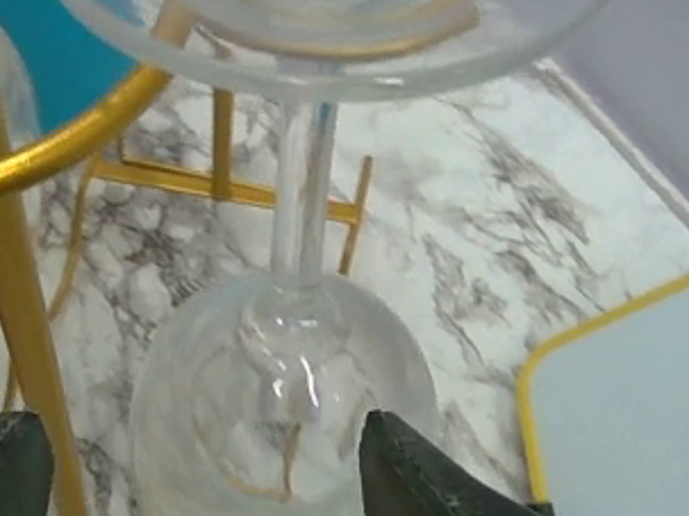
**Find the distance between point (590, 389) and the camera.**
Point (590, 389) sits about 17.1 inches away.

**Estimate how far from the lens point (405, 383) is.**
It's about 7.4 inches away.

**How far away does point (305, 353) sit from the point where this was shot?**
Its depth is about 6.9 inches.

